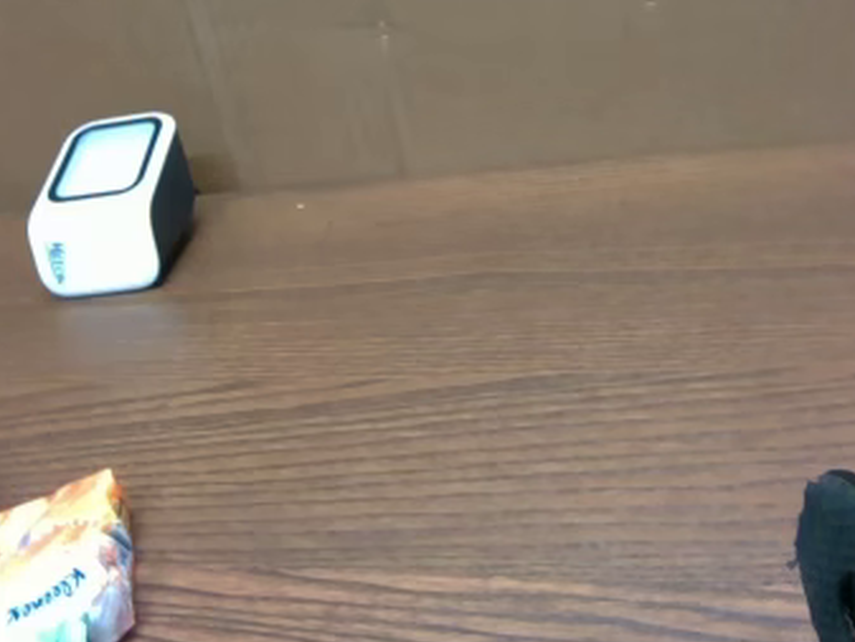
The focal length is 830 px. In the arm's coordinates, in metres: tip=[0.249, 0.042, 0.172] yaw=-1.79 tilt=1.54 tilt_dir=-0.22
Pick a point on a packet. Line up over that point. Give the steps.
Packet: pixel (57, 569)
Spot straight below the gripper: below the picture
Gap right in the picture ≈ -0.160 m
Gap up in the picture ≈ 0.144 m
Picture right, in the arm's axes = (cos(yaw), sin(yaw)) = (cos(-1.79), sin(-1.79)) = (-0.217, -0.976)
Picture up, in the arm's axes = (-sin(yaw), cos(yaw)) = (0.976, -0.217)
Move = gap right × picture right + gap up × picture up = -0.160 × (-0.217, -0.976) + 0.144 × (0.976, -0.217) = (0.175, 0.125) m
Goal = tip + move = (0.249, 0.042) + (0.175, 0.125) = (0.424, 0.167) m
Length of the move = √(0.175² + 0.125²) = 0.215 m
Lined up to begin with (within 0.02 m)? 0.215 ≥ 0.02, so no
